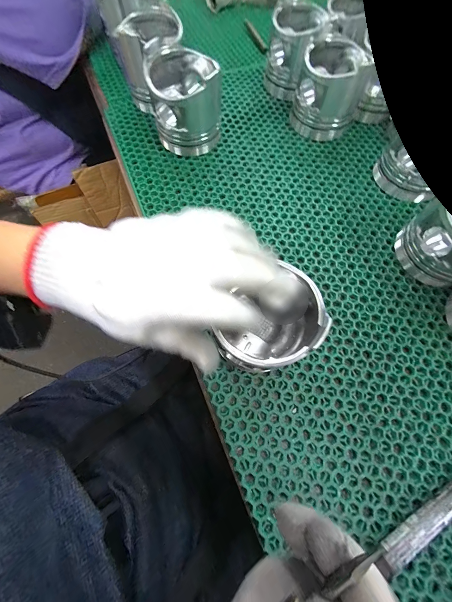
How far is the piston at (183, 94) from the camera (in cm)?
32.3
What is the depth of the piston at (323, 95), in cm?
34.2
